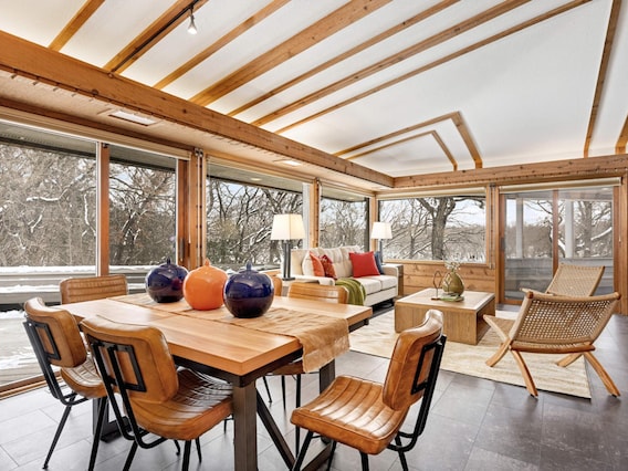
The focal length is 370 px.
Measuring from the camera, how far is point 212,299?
2007 mm

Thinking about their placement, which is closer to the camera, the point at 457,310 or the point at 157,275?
the point at 157,275

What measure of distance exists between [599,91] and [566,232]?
2781 mm

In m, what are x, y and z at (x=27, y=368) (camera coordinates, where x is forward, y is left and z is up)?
(3.08, 2.42, -1.12)

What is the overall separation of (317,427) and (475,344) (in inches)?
118

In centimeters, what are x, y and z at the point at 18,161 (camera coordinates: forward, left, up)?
(288, 233, 58)

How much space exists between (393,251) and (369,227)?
2.35 feet

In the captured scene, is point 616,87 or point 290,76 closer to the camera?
point 290,76

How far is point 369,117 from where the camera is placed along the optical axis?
4.49m

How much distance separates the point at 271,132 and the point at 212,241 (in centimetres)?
151

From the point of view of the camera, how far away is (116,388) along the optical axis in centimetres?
144

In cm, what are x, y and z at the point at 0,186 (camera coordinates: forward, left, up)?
(278, 238, 37)

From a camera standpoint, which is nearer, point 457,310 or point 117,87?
point 117,87

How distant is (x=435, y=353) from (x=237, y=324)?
87 centimetres

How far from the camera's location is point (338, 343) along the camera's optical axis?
1.72 meters

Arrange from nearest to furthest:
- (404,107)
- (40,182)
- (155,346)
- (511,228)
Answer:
(155,346) < (40,182) < (404,107) < (511,228)

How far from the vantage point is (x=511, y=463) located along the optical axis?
1.91 meters

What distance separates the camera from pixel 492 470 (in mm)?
1856

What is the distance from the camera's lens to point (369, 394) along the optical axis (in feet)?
5.43

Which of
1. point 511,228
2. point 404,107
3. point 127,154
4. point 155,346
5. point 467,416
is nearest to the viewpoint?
point 155,346

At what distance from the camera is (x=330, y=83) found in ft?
11.5

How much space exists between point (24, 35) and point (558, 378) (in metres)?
4.54

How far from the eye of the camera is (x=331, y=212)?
689 centimetres
